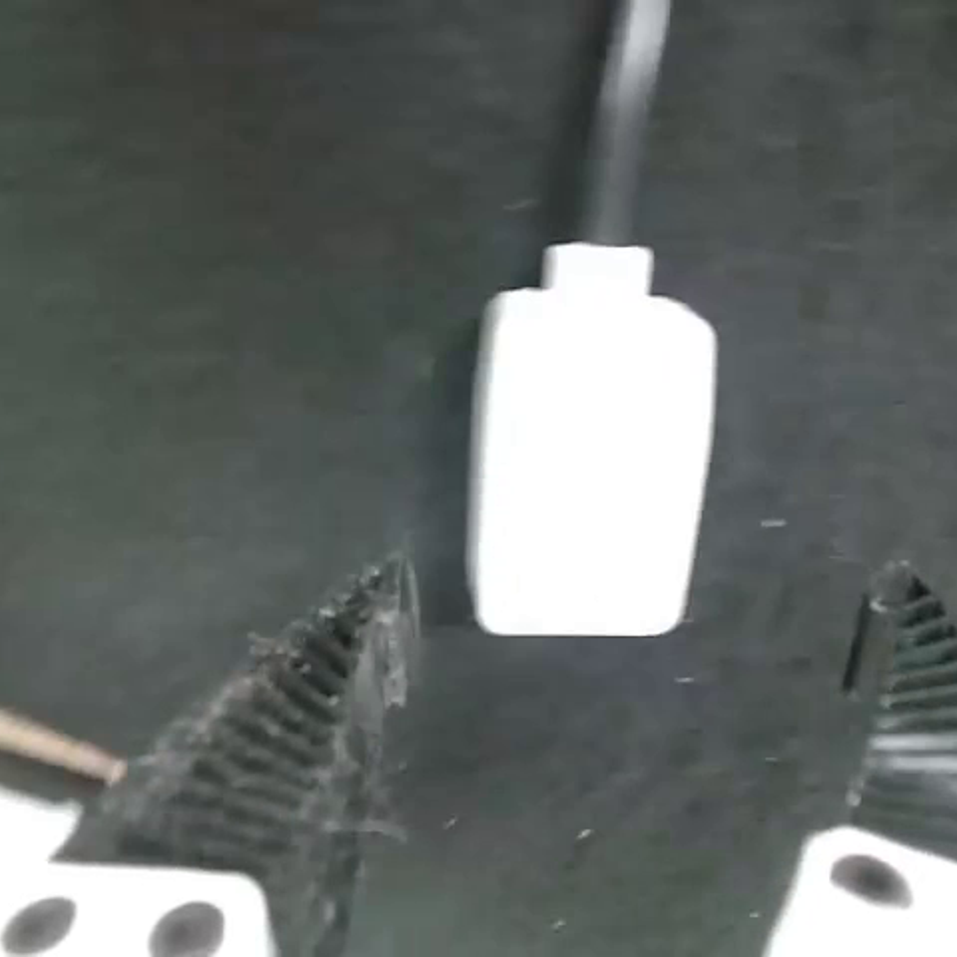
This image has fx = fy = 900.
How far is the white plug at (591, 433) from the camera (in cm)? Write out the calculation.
Real size ≈ 5.6 cm
Edges: (583, 634), (600, 246)
Apparent size = √((600 - 583)² + (634 - 246)²) = 388 px
Distance = focal length × real size / apparent size = 900 × 5.6 / 388 = 13.0 cm
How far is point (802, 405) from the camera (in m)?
0.15
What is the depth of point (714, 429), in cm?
14.6
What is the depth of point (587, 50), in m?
0.12
